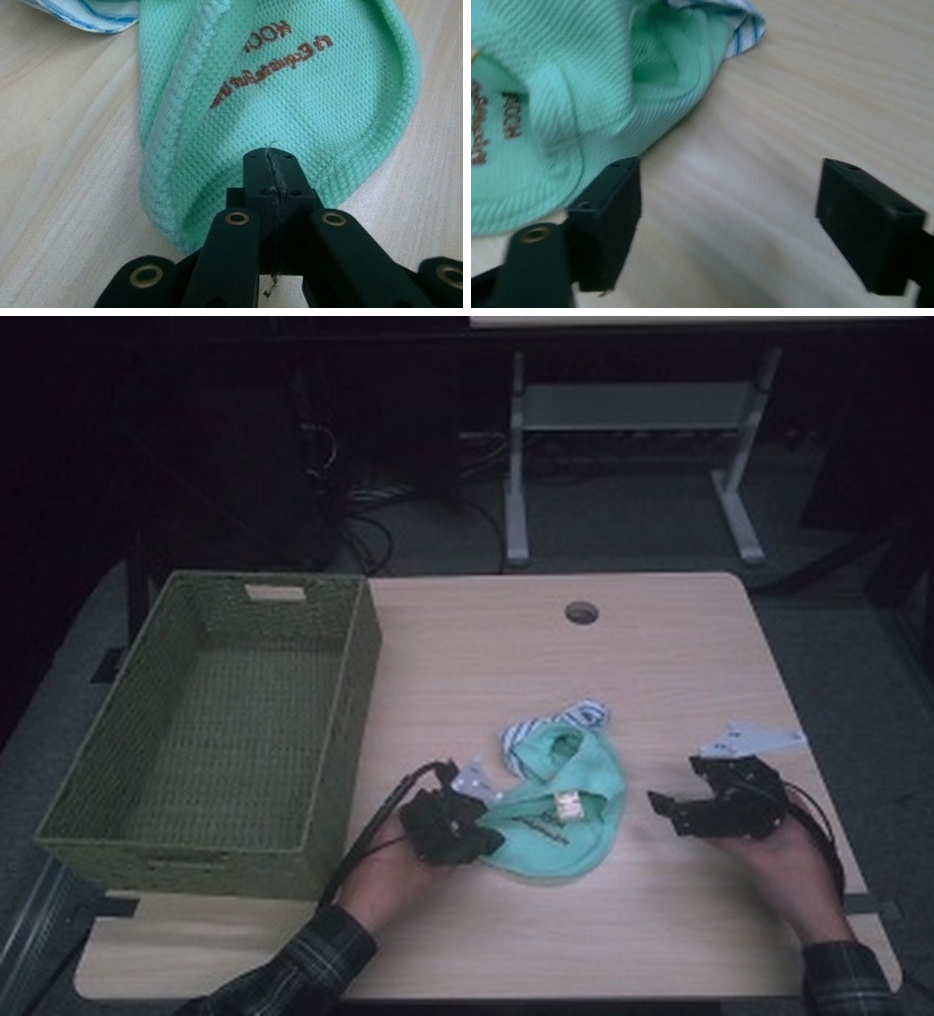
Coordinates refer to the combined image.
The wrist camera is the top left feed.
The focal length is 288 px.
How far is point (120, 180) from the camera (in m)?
0.110
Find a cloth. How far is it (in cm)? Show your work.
Location: (273, 81)
Opposite edges: (139, 124), (408, 124)
Size in pixels = 408 - 139 = 269 px
True size ≈ 11.7 cm
Depth = focal length * true size / size in pixels = 288 * 11.7 / 269 = 12.5 cm
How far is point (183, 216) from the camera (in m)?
0.089
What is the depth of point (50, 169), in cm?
10.8
